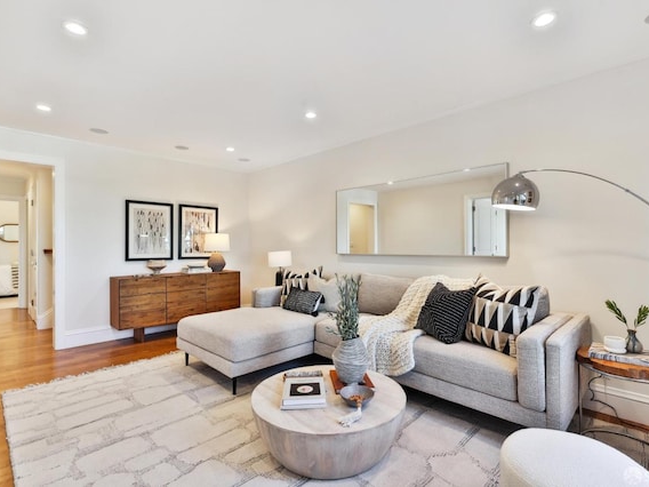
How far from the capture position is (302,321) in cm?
319

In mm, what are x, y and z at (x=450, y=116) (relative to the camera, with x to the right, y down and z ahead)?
(1200, -1207, 3202)

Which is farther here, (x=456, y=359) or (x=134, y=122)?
(x=134, y=122)

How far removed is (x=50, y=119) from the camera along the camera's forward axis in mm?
3451

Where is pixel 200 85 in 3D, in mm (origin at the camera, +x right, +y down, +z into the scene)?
(-957, -1227, 2680)

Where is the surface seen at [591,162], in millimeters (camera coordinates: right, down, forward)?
(1939, -585, 2421)

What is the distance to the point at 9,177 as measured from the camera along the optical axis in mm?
6172

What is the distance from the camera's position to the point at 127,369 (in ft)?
10.9

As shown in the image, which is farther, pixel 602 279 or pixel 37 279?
pixel 37 279

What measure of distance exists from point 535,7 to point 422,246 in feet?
6.87

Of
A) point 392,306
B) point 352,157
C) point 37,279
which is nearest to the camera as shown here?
point 392,306

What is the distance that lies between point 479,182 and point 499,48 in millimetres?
1155

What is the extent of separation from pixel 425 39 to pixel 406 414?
97.0 inches

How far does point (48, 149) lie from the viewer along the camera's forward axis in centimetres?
399

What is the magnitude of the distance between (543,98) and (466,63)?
826 mm

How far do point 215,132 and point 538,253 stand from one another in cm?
338

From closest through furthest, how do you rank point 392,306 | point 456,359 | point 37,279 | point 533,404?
1. point 533,404
2. point 456,359
3. point 392,306
4. point 37,279

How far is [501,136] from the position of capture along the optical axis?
2880 millimetres

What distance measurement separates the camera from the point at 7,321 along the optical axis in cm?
534

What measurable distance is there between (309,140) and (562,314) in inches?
121

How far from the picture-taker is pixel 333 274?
170 inches

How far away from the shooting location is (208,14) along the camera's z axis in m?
1.86

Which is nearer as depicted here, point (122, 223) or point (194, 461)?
point (194, 461)
